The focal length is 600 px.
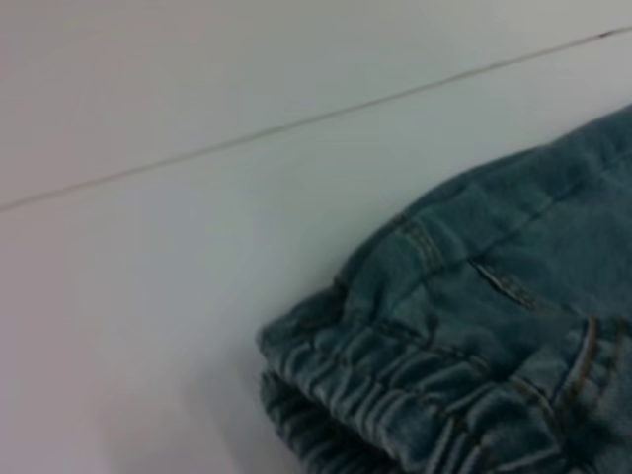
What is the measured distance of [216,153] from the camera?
34.1 cm

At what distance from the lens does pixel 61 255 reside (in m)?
0.285

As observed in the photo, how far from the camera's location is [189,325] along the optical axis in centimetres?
26.1

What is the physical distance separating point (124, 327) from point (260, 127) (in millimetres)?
154

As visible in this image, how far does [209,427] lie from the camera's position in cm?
23.0

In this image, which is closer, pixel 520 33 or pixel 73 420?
pixel 73 420

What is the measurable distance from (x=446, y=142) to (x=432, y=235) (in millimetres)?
100

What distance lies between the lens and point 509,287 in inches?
10.76

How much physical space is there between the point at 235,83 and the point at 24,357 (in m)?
0.219

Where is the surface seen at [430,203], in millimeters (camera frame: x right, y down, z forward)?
(62, -18, 305)

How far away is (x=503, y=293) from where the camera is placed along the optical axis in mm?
270

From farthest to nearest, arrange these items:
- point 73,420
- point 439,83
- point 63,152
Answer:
1. point 439,83
2. point 63,152
3. point 73,420

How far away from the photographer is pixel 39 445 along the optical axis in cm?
22.2

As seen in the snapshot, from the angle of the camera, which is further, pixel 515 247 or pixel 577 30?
pixel 577 30

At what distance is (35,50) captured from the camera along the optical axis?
40.6 cm

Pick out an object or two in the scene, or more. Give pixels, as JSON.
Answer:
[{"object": "waist", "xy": [395, 386]}]

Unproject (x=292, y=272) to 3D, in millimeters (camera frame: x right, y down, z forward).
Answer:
(-7, 15, 284)

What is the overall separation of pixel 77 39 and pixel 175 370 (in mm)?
277
